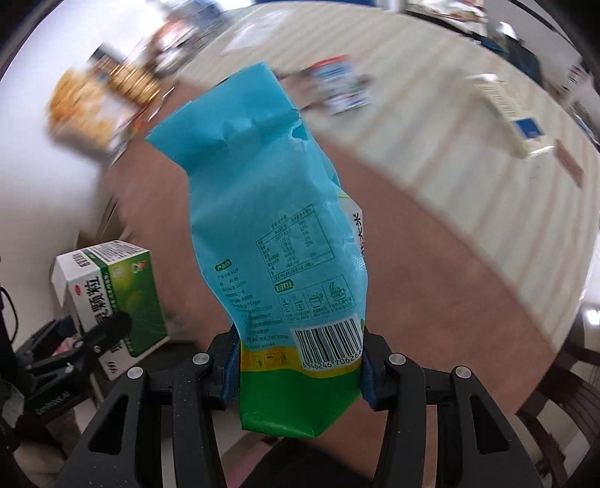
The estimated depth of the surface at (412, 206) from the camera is 22.7 centimeters.
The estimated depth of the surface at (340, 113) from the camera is 26.9 centimeters.
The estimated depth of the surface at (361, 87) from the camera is 26.5 centimeters.
